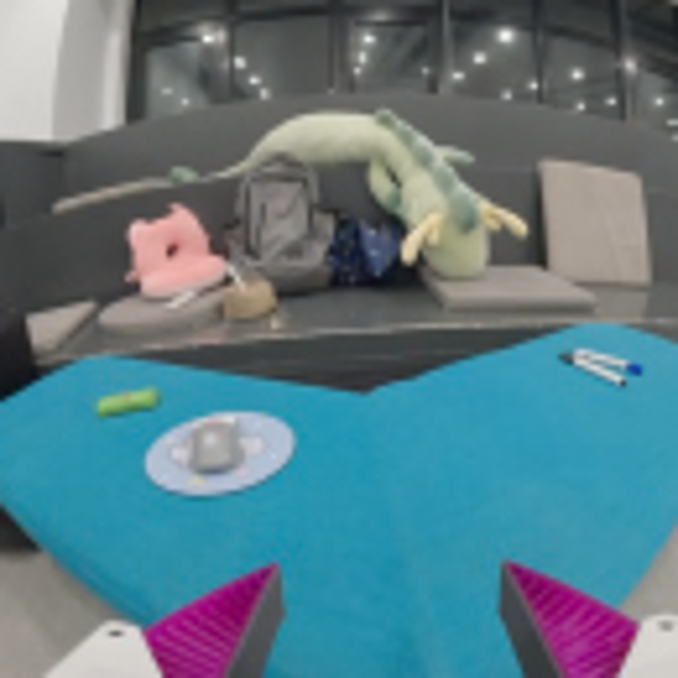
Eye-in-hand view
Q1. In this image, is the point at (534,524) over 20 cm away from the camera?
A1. Yes

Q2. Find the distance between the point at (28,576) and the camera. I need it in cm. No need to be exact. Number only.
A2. 80

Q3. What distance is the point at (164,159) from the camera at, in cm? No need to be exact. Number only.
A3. 195

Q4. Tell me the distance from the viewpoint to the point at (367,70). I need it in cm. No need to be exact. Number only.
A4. 266

